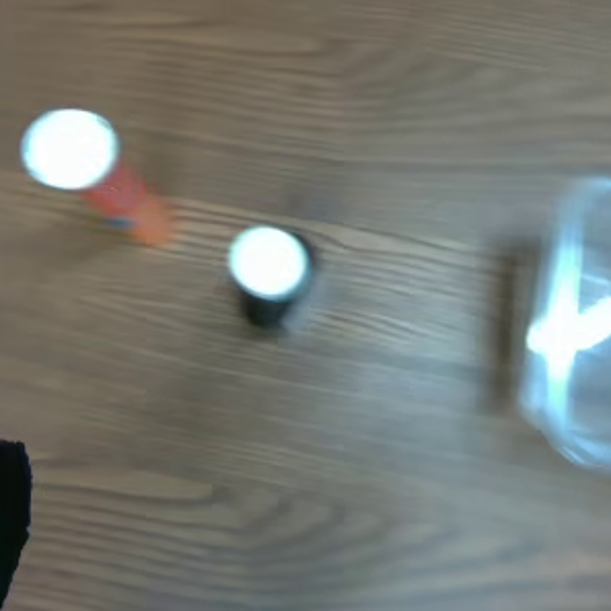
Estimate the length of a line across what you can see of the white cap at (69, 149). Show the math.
Real span ≈ 3.4 cm
Edge pixels: (69, 110), (69, 188)
Span in the image = 188 − 110 = 78 px
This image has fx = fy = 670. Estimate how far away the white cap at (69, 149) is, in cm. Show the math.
Distance from the camera = focal length × real span / span in the image = 670 × 3.4 / 78 = 29.2 cm
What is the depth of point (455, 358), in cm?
39.2
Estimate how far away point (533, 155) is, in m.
0.419
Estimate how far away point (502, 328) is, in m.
0.396
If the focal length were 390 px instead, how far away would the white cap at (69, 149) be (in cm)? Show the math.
Distance from the camera = focal length × real span / span in the image = 390 × 3.4 / 78 = 17.0 cm
